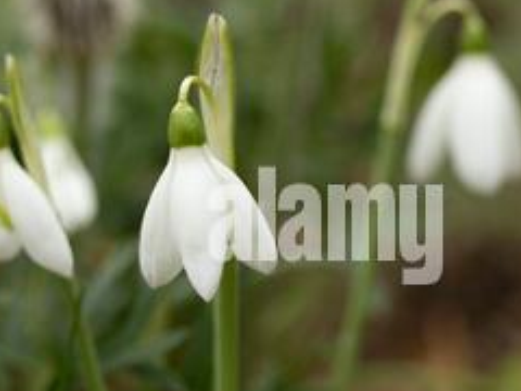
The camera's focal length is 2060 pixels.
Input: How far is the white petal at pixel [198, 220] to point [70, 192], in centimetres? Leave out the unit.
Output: 9.0
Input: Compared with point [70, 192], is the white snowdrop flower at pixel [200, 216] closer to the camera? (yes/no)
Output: Yes.
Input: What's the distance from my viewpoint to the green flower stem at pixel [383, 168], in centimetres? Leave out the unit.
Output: 40.6
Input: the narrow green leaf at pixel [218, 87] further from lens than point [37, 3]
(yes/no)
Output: No.
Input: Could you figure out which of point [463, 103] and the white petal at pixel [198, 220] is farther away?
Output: point [463, 103]
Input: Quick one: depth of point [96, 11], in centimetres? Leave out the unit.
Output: 45.3
